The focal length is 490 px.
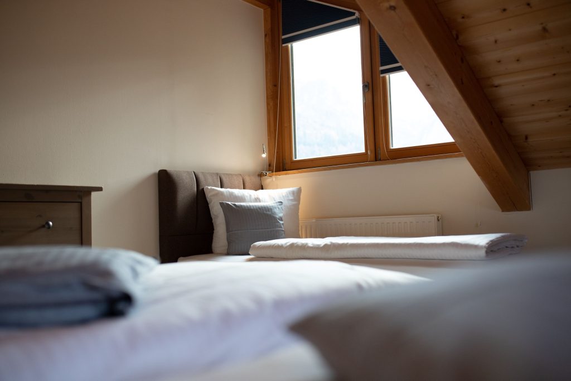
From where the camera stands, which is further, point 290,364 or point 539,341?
point 290,364

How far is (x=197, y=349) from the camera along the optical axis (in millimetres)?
595

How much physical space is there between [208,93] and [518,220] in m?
2.24

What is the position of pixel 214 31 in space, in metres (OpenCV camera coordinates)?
(-0.53, -1.20, 3.65)

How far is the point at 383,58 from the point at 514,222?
143 centimetres

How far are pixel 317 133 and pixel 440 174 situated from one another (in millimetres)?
1133

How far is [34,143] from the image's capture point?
257cm

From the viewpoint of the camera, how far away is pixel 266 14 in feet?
13.4

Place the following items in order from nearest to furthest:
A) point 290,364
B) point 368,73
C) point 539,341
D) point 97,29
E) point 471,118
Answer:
point 539,341, point 290,364, point 471,118, point 97,29, point 368,73

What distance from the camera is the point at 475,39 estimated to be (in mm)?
2205

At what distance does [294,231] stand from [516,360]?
292 cm

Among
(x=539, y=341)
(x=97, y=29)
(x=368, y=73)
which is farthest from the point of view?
(x=368, y=73)

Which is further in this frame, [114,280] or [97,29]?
[97,29]

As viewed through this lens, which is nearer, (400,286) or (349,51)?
(400,286)

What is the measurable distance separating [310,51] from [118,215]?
2.02 meters

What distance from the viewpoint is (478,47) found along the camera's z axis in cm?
223

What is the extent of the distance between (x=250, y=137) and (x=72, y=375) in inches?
134

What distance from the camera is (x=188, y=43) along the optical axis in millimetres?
3455

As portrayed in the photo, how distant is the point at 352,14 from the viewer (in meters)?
3.62

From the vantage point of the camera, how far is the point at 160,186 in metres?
3.13

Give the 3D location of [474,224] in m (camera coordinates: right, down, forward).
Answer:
(1.15, 0.21, 2.96)

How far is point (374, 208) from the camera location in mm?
3371

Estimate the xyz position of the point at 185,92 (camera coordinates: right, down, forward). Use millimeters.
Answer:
(-699, -689, 3406)
